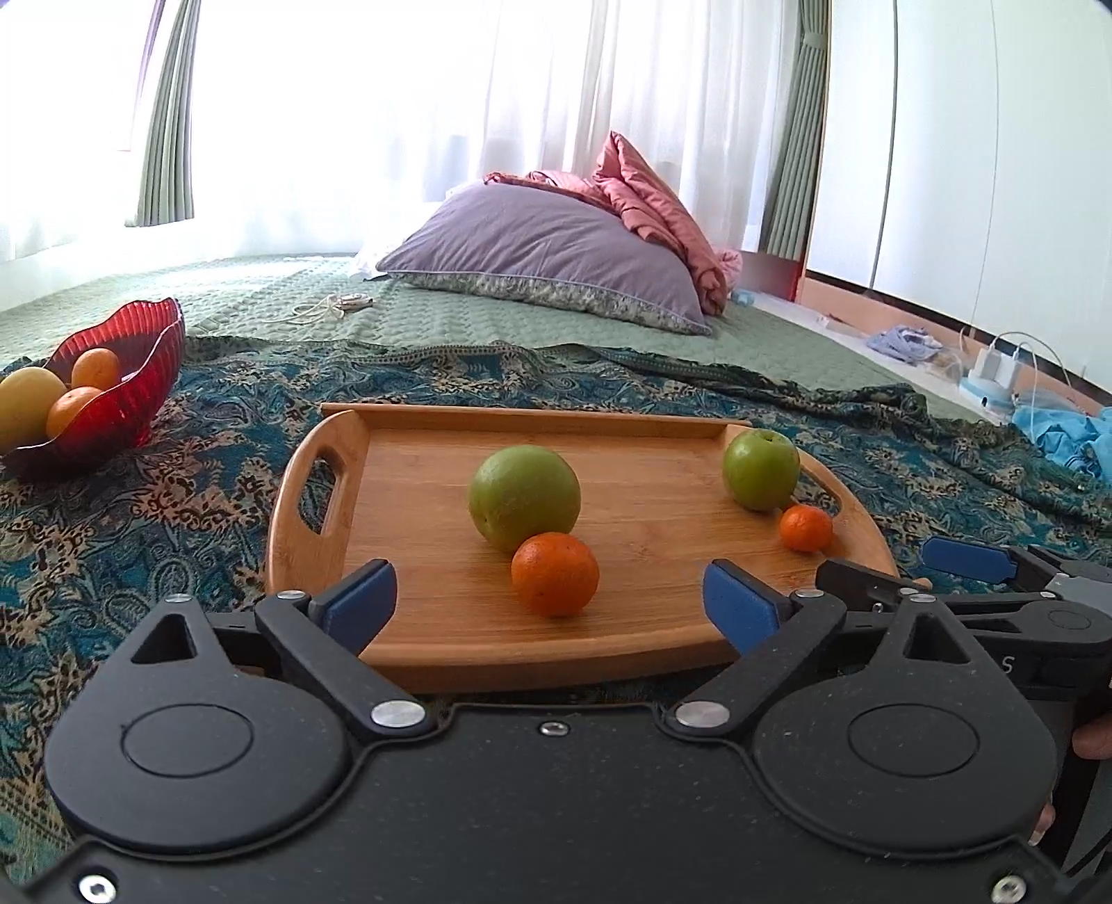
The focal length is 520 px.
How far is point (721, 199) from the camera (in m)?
1.669
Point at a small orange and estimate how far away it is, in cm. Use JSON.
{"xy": [554, 569], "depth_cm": 22.6}
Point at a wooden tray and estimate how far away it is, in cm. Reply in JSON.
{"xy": [658, 513], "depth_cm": 33.4}
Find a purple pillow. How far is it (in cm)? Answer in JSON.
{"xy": [515, 243], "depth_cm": 98.8}
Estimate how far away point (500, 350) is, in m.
0.573
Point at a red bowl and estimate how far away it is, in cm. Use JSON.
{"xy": [144, 334], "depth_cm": 38.4}
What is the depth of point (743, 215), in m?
1.711
